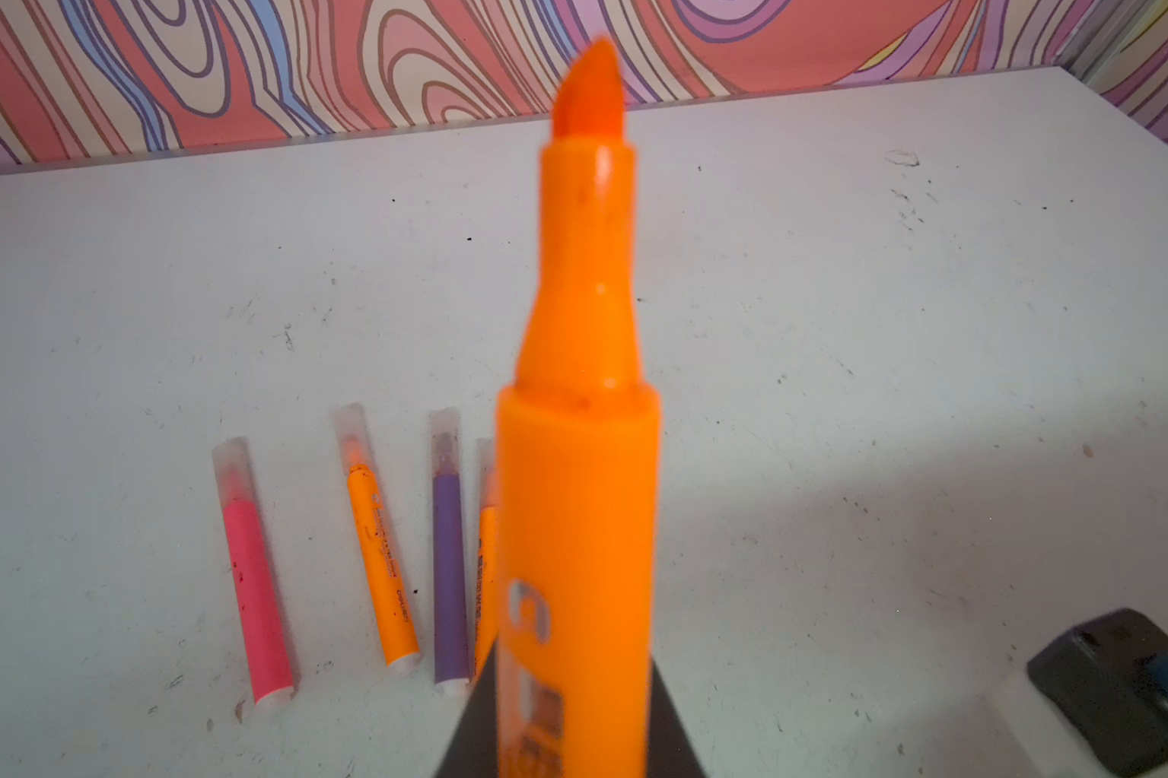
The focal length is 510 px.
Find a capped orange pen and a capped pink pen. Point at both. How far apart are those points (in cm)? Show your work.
Capped orange pen: at (380, 541), depth ≈ 26.1 cm
Capped pink pen: at (253, 573), depth ≈ 25.4 cm
Offset in the image plane ≈ 6.2 cm
Depth offset = 26.1 - 25.4 = 0.7 cm
Straight-line distance = sqrt(offset in the image plane^2 + depth offset^2) = sqrt(6.2^2 + 0.7^2) = 6.2 cm
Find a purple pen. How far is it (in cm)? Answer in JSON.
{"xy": [448, 549], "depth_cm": 26.3}
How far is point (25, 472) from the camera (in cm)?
29.1
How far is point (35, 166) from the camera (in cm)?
45.9
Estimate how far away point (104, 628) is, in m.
0.25
